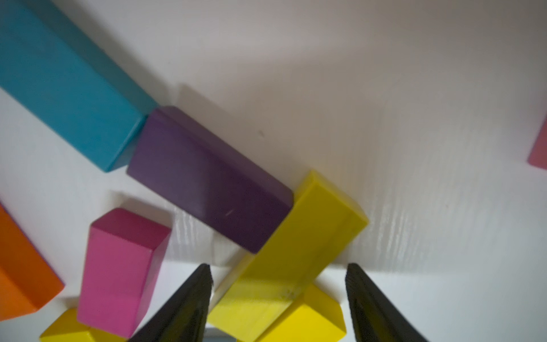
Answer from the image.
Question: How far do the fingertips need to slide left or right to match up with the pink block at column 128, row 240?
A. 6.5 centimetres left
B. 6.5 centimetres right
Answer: A

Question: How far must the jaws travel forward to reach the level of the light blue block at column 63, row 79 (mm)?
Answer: 7 millimetres

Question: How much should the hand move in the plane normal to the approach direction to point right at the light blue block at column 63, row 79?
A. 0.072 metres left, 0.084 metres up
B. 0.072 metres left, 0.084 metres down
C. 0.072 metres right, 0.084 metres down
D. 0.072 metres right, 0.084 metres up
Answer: A

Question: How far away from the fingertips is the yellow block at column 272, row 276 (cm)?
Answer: 1.2 centimetres

